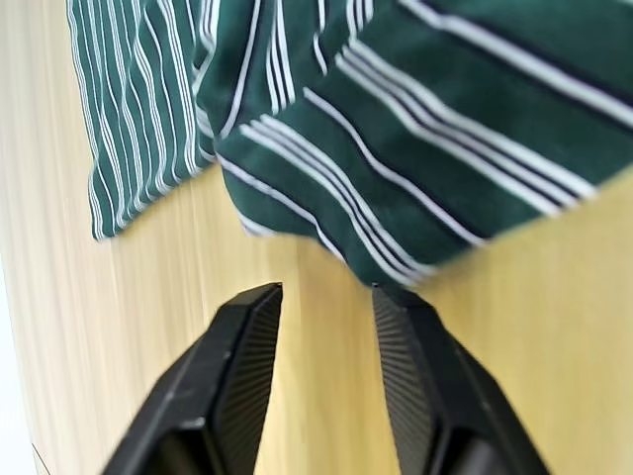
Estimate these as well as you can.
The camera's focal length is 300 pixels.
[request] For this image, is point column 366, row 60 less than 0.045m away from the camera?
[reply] no
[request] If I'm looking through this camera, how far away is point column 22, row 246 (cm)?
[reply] Approximately 45.9cm.
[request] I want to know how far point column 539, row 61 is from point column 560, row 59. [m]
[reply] That's roughly 0.004m.
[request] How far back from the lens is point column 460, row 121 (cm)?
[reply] Around 8.0cm.
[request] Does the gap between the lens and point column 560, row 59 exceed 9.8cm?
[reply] no
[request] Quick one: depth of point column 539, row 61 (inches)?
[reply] Estimated at 2.6in.
